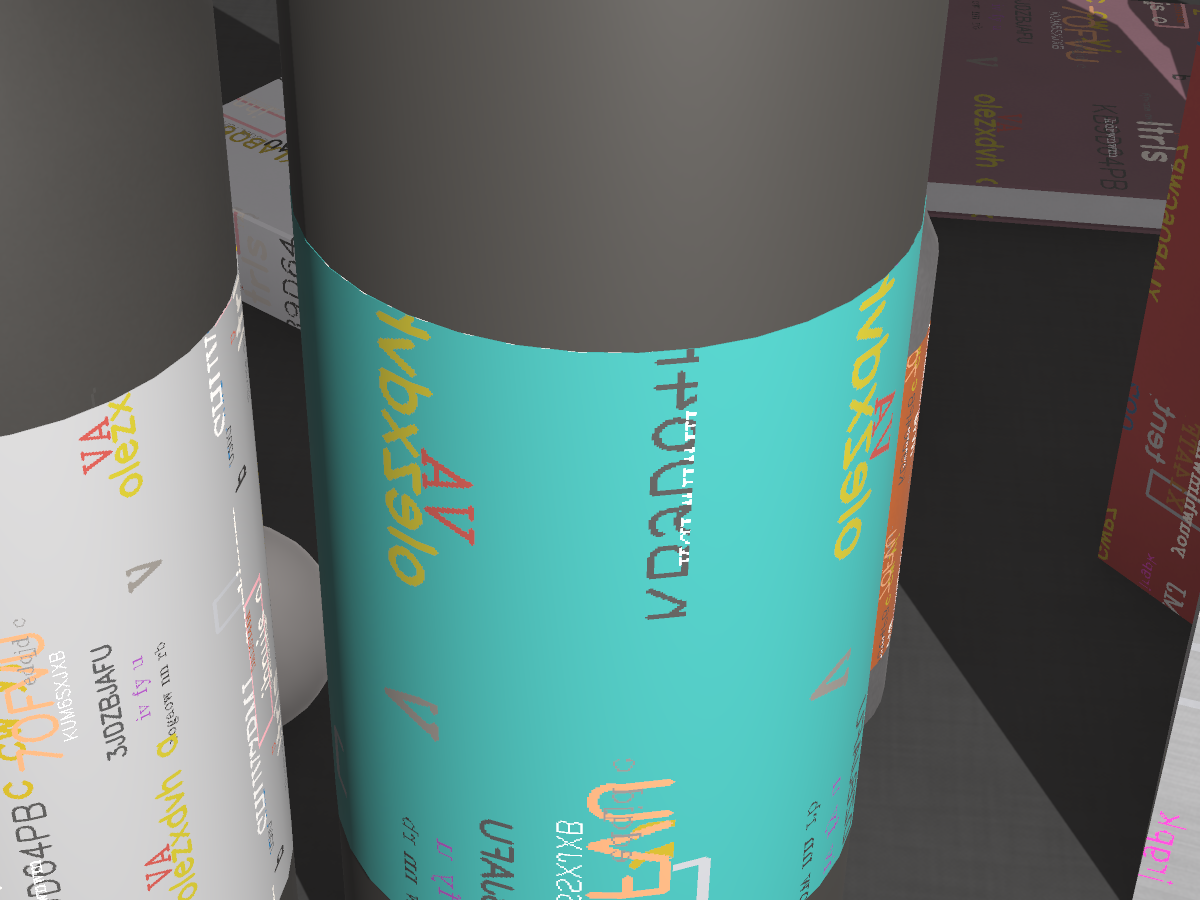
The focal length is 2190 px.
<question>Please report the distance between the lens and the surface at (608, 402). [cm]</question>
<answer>approximately 27.5 cm</answer>
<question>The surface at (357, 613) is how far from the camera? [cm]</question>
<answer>approximately 31.8 cm</answer>
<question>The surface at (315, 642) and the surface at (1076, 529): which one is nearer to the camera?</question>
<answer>the surface at (315, 642)</answer>
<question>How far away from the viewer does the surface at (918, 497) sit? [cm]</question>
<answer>approximately 50.3 cm</answer>
